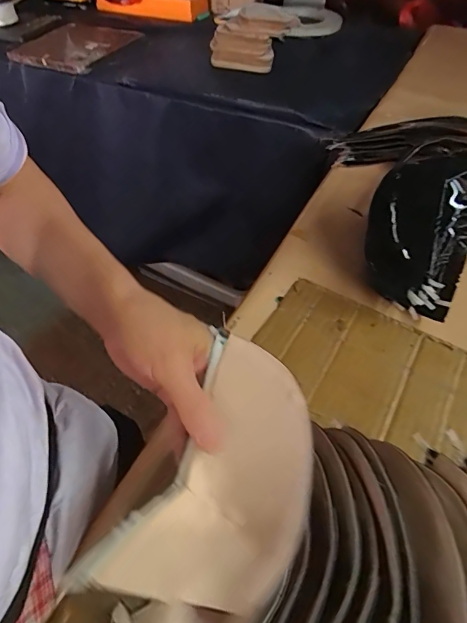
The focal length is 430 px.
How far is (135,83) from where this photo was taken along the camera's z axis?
84.6cm

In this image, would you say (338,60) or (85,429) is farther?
(338,60)

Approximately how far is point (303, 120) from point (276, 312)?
1.517 feet

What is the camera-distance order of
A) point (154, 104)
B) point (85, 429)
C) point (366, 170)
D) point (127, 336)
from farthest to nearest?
point (154, 104), point (366, 170), point (85, 429), point (127, 336)

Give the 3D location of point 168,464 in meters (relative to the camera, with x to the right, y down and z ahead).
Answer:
(-0.052, 0.119, 0.347)

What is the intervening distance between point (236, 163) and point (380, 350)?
23.90 inches

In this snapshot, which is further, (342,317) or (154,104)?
(154,104)

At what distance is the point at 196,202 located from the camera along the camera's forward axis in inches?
39.74

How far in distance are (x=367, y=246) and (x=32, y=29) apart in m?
1.232

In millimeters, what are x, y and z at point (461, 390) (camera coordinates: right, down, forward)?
(200, 68, 405)

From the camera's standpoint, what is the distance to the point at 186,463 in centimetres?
26.9

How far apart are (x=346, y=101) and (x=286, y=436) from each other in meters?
0.754

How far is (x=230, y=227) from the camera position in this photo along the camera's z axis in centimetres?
100.5

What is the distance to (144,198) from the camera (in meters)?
1.053

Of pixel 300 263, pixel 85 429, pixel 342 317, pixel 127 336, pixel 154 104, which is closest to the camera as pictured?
pixel 127 336

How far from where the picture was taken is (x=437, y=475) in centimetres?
27.6

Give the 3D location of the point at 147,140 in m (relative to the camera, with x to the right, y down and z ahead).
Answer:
(-0.199, -0.398, 0.957)

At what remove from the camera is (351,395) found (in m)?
0.388

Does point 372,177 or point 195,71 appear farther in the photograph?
point 195,71

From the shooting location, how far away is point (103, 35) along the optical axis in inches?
46.93

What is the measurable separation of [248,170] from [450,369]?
0.609 meters

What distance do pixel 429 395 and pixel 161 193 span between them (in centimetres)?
80.6

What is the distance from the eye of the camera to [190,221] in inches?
41.08
